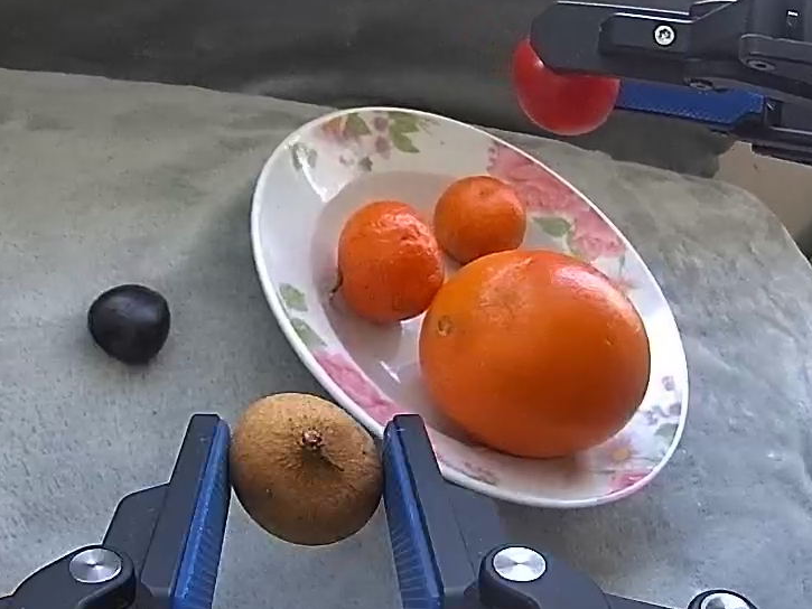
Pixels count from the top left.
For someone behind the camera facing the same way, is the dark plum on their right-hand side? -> no
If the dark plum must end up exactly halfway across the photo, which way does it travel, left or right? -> right
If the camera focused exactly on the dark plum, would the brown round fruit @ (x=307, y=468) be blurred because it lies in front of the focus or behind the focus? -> in front of the focus
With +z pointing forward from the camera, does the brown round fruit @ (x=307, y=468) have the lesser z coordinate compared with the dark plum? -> yes
